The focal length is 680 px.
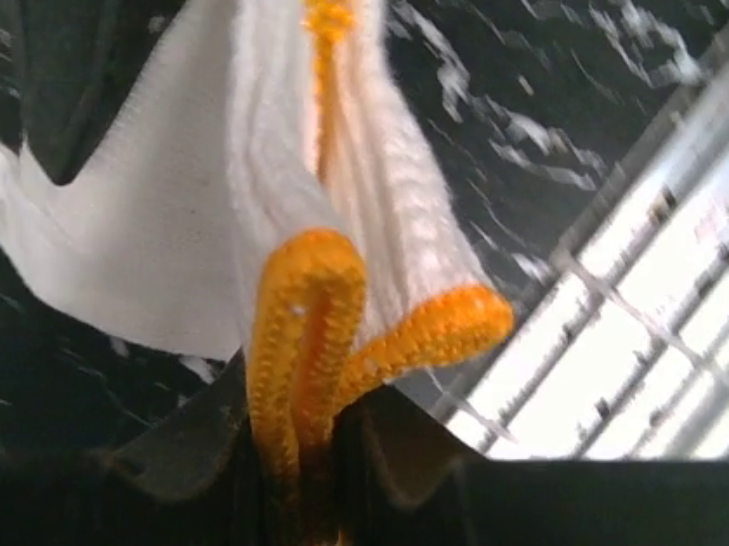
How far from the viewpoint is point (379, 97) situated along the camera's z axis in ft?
0.337

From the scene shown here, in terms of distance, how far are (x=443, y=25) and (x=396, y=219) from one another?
222 millimetres

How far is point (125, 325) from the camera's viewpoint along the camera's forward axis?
0.583 feet

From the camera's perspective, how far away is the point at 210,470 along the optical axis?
7.2 centimetres

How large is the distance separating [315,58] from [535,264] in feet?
0.654

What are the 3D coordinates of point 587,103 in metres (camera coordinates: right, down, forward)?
(0.092, -0.071, 0.289)

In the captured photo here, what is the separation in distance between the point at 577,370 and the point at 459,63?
0.136 meters

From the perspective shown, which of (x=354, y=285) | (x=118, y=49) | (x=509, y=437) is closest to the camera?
(x=354, y=285)

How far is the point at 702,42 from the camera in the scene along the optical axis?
0.952 feet

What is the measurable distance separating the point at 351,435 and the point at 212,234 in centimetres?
8.3

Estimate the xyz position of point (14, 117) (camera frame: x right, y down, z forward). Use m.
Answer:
(-0.157, -0.070, 0.293)

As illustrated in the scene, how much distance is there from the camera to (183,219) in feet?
0.541

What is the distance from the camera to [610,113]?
0.946 ft

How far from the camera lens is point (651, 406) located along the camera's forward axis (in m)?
0.279

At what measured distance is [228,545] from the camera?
62 millimetres

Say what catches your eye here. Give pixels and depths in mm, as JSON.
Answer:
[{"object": "orange cuff", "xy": [309, 330], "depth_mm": 86}]

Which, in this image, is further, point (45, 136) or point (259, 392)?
point (45, 136)

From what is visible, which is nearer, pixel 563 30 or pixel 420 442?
pixel 420 442
